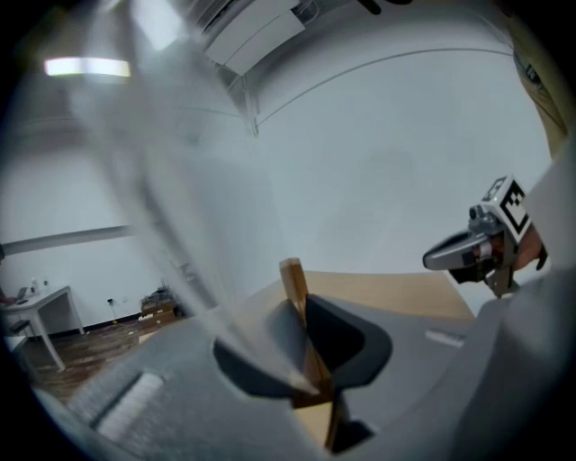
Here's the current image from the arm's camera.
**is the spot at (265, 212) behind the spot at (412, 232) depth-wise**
Yes.

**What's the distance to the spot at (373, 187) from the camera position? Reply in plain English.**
It's roughly 65.4 cm from the lens.

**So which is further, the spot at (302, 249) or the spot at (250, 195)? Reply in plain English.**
The spot at (250, 195) is farther.

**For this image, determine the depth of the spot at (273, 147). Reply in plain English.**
102.1 cm, roughly.

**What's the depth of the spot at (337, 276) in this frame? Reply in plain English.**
75.6 cm from the camera.

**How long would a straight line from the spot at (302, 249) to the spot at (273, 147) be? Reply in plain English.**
It comes to 86.2 cm.

